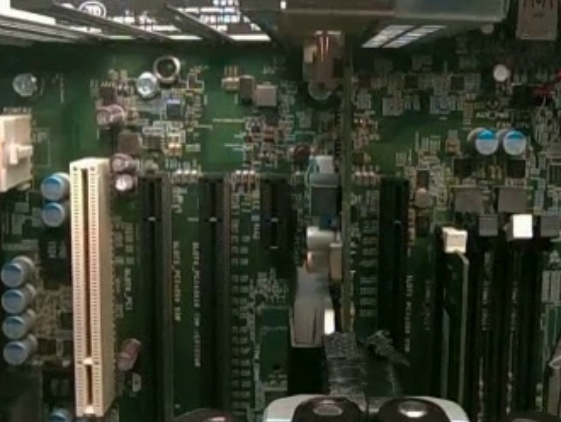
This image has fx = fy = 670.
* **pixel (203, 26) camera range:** 164 mm.
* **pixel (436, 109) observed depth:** 224 mm.
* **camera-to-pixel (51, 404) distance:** 247 mm.
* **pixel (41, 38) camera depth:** 204 mm.
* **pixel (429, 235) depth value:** 232 mm.
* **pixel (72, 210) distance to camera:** 225 mm.
